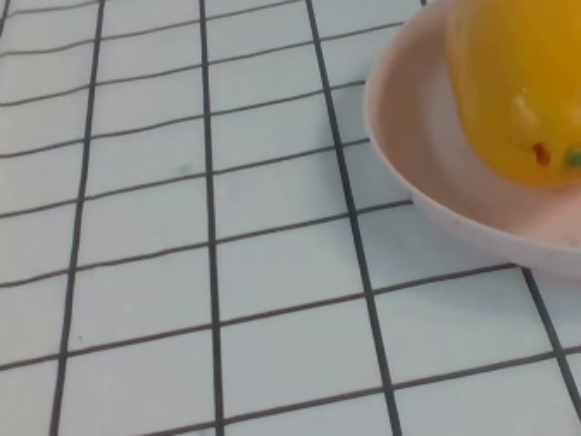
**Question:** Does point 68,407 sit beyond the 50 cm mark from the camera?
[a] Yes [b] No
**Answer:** [b] No

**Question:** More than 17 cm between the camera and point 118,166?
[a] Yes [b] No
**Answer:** [a] Yes

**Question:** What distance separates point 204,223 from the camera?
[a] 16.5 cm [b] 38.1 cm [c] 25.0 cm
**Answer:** [b] 38.1 cm

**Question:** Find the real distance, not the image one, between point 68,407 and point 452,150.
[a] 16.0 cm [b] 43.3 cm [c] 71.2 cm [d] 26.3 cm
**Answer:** [a] 16.0 cm

